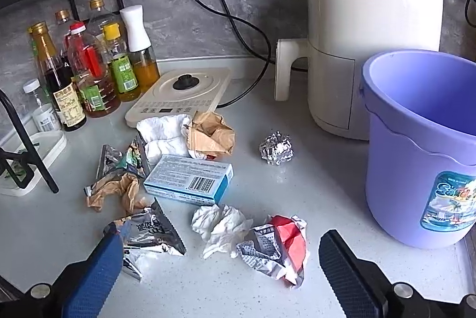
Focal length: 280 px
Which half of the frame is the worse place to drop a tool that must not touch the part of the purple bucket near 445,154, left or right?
right
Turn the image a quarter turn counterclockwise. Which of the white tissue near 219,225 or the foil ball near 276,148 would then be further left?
the foil ball
